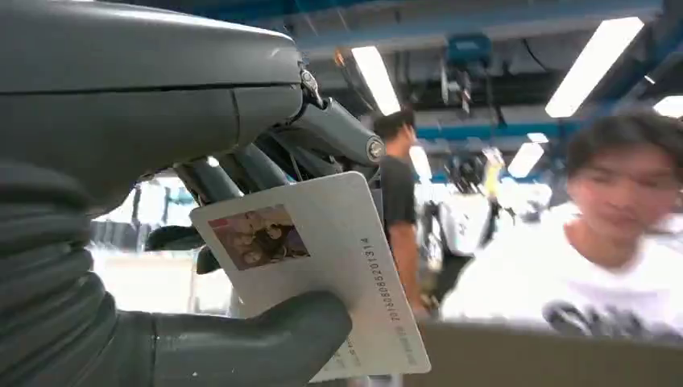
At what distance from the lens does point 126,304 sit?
0.57 metres

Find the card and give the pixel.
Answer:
[330, 258]
